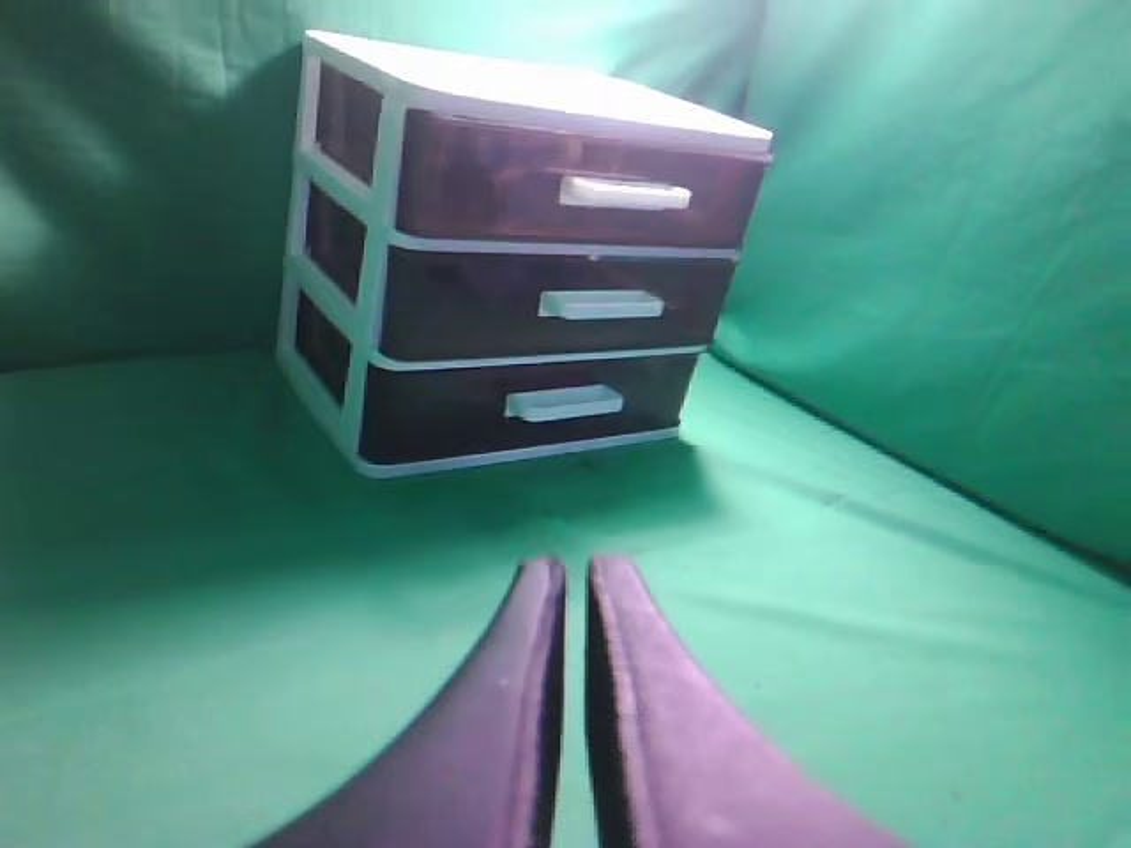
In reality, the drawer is 0.079 m wide.
